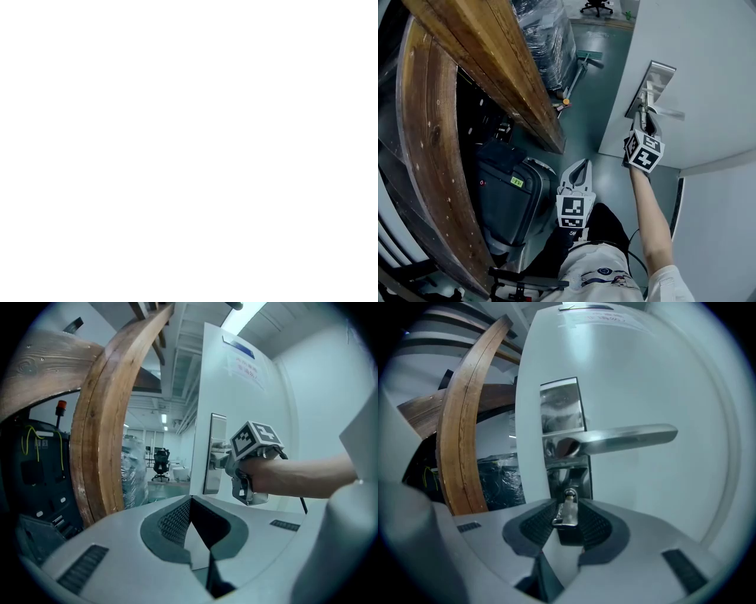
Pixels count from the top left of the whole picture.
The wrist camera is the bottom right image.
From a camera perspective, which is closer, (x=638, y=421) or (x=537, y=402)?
(x=638, y=421)

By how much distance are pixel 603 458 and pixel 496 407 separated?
814mm

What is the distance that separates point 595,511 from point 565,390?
0.524ft

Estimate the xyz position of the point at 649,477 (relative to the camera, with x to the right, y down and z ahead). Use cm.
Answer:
(12.6, 3.7, 10.7)

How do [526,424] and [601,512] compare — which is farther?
[526,424]

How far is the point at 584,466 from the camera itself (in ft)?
0.38

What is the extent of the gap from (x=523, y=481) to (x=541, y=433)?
8.6 centimetres

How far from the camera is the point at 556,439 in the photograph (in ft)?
0.40

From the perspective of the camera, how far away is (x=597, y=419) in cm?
11.9

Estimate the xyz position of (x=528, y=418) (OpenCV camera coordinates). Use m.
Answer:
(-0.064, -0.058, 0.135)

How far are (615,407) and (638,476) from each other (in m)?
0.11

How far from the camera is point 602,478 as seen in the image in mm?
120

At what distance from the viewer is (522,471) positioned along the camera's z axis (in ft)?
0.46

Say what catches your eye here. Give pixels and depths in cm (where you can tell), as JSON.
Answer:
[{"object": "keyhole cylinder", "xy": [570, 493], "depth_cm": 12.2}, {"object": "handle", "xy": [627, 437]}, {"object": "small silver key", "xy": [567, 512], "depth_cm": 9.9}]

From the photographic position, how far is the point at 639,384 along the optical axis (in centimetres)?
10.5

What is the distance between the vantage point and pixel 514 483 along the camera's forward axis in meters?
0.66

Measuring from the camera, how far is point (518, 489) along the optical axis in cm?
67.1

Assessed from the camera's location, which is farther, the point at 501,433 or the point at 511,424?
the point at 511,424
